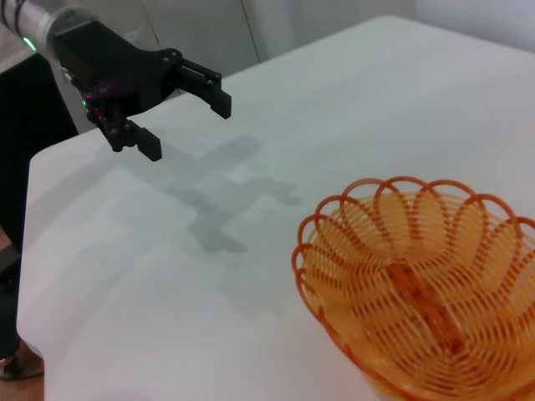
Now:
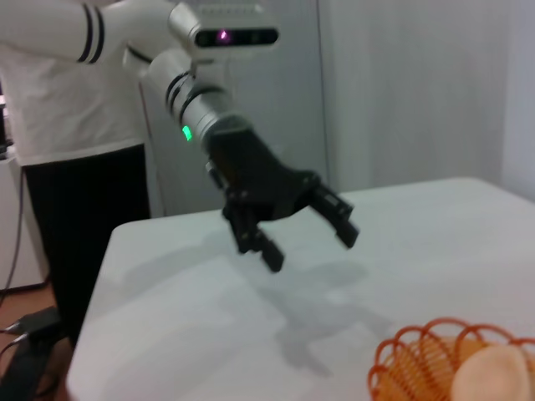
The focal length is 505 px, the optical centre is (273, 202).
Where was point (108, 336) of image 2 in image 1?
[48, 274]
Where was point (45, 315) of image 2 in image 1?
[7, 254]
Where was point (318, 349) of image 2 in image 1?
[256, 235]
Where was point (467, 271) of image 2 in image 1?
[389, 120]
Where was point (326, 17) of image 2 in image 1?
out of view
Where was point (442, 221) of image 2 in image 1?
[362, 73]
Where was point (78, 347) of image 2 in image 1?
[21, 292]
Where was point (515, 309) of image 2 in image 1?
[436, 148]
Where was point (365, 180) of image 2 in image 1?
[291, 41]
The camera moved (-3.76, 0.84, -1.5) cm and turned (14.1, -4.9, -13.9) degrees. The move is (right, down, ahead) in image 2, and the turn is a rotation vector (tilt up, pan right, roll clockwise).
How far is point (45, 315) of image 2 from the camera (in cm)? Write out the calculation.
Same point in image 1: (7, 254)
Lens distortion: small
With the camera's turn undone = (7, 254) rotated by (-14.1, 4.9, 13.9) degrees = (31, 317)
Disparity in x = 31 - 45 = -14 px
Pixels from centre = 31 - 273 = -242 px
Depth = (focal length × move right - pixels from centre × move ahead) / disparity = (505 × (-3.76) - (-242) × (-1.5)) / (-14) = (-1898.8 - 363) / (-14) = -2261.8 / (-14) = 161.6 cm
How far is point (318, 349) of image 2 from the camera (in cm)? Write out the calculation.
Same point in image 1: (256, 235)
Lens distortion: small
With the camera's turn undone = (256, 235) rotated by (-14.1, 4.9, 13.9) degrees = (276, 363)
Disparity in x = 276 - 318 = -42 px
Pixels from centre = 276 - 273 = 3 px
Depth = (focal length × move right - pixels from centre × move ahead) / disparity = (505 × (-3.76) - 3 × (-1.5)) / (-42) = (-1898.8 - (-4.5)) / (-42) = -1894.3 / (-42) = 45.1 cm
